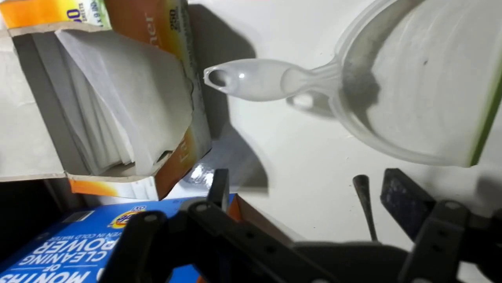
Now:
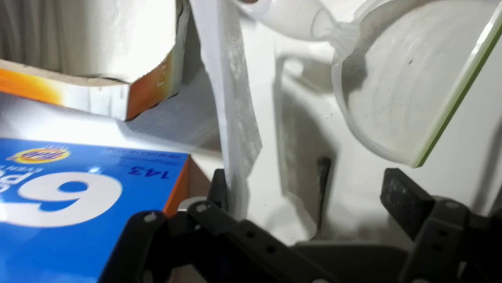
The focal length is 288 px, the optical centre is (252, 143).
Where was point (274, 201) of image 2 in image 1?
[323, 223]
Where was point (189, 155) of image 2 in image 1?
[235, 194]
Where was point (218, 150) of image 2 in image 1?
[260, 185]
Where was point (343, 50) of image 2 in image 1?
[327, 90]
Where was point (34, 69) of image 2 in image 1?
[96, 177]
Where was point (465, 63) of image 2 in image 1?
[496, 44]
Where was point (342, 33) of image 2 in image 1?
[319, 77]
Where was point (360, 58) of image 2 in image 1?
[367, 75]
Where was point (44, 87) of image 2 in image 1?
[105, 187]
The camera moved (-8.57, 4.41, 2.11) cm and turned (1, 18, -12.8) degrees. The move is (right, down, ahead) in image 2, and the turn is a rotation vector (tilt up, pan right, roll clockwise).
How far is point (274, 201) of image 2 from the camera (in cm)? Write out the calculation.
Match in image 1: (323, 223)
Lens distortion: small
Without the rotation = (323, 223) rotated by (-1, -18, 12.8) degrees = (212, 231)
Disparity in x = 212 − 274 = -62 px
Pixels from centre = 212 − 252 = -40 px
Depth = (focal length × move right − pixels from centre × move ahead) / disparity = (288 × (-8.57) − (-40) × 2.11) / (-62) = (-2468.16 − (-84.4)) / (-62) = -2383.76 / (-62) = 38.4 cm
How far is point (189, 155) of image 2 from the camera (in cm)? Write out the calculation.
Match in image 1: (235, 194)
Lens distortion: small
Without the rotation = (235, 194) rotated by (-1, -18, 12.8) degrees = (127, 187)
Disparity in x = 127 − 189 = -62 px
Pixels from centre = 127 − 252 = -125 px
Depth = (focal length × move right − pixels from centre × move ahead) / disparity = (288 × (-8.57) − (-125) × 2.11) / (-62) = (-2468.16 − (-263.75)) / (-62) = -2204.41 / (-62) = 35.6 cm
